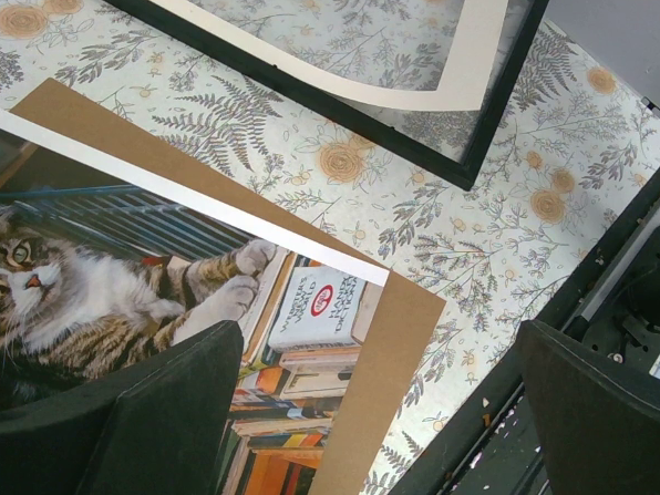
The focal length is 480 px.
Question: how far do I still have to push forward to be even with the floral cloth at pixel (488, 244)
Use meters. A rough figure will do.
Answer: approximately 0.23 meters

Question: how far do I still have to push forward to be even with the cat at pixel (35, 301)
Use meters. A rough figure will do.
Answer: approximately 0.12 meters

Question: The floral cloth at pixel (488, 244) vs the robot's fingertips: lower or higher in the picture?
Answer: higher

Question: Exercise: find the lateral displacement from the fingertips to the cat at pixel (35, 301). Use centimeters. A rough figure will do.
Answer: left 26 centimeters

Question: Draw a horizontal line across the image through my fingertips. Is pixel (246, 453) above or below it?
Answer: below

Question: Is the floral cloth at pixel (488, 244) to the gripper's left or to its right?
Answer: right

